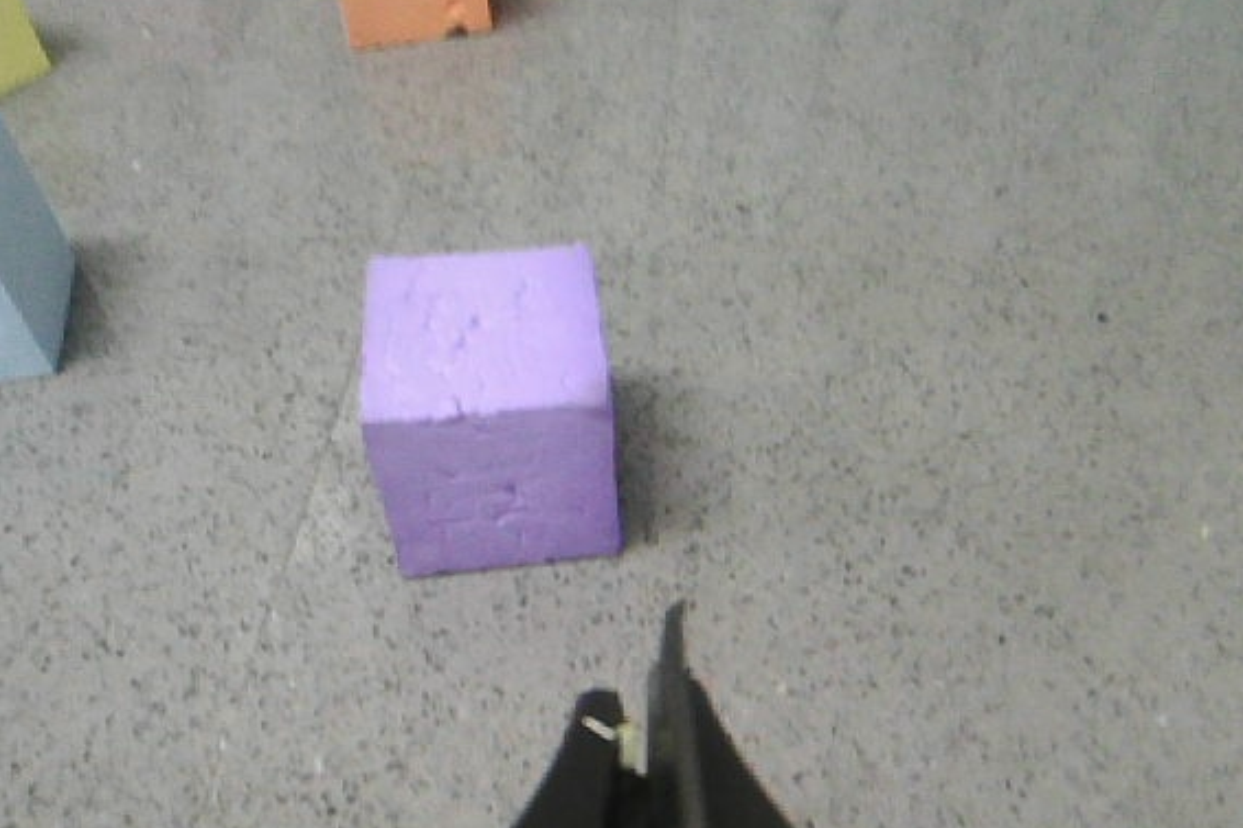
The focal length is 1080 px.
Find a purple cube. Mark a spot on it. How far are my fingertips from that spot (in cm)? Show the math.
Where the fingertips would meet: pixel (650, 769), depth ≈ 11.7 cm
Purple cube: pixel (486, 378), depth ≈ 25.4 cm
Forward = object depth - fingertip depth = 25.4 - 11.7 = 13.7 cm
Right of the fingertips ≈ -3.5 cm
Down from the fingertips ≈ -5.4 cm
Total distance = sqrt(forward^2 + right^2 + down^2) = sqrt(13.7^2 + (-3.5)^2 + (-5.4)^2) = 15.1 cm
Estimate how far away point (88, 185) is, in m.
0.413
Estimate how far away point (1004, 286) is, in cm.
36.1
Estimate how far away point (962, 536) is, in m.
0.293
